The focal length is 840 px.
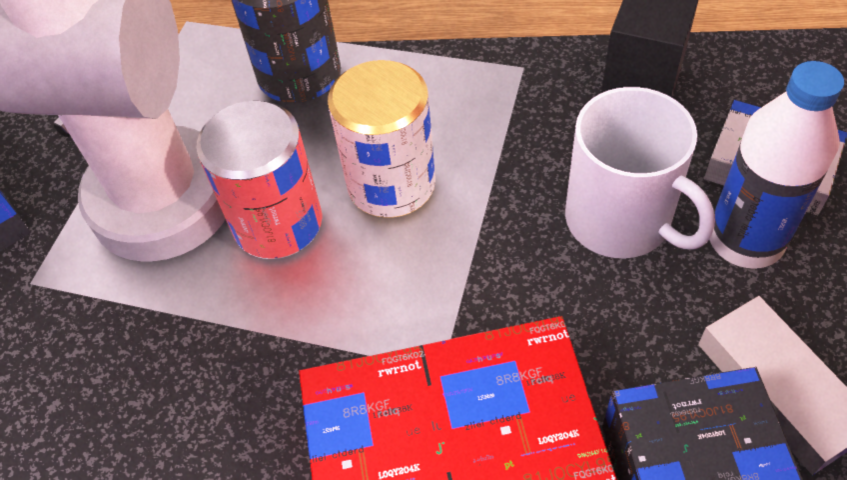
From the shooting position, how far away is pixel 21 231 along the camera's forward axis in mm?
697

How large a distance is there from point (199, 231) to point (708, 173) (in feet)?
1.351

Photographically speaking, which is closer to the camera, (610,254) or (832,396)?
(832,396)

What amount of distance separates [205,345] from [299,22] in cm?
27.0

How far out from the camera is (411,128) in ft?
1.998

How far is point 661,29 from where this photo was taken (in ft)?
2.223

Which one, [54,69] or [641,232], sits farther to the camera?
[641,232]

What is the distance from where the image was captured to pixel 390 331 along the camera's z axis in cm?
63.1

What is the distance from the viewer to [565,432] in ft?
1.705

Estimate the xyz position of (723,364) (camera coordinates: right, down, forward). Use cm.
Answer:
(21.0, 8.7, 59.0)

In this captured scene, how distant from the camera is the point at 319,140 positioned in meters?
0.741

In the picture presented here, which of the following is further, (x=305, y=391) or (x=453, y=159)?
(x=453, y=159)

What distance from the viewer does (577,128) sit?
0.598m

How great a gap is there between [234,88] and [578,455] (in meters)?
0.470

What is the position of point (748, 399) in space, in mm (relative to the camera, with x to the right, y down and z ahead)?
(200, 98, 520)

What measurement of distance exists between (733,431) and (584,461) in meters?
0.092

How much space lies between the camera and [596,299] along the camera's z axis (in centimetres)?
63.5

